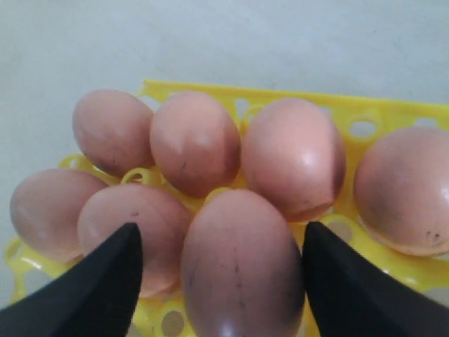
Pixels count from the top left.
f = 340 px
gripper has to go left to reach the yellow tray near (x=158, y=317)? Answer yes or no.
yes
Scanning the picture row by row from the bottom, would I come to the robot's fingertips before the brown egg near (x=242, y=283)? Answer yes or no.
No.
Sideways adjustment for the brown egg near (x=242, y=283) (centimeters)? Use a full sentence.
The lateral offset of the brown egg near (x=242, y=283) from the gripper fingertips is 0.6 centimetres right.
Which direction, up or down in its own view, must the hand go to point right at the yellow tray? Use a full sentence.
Going by the hand-eye camera, the hand must shift toward the yellow tray down.
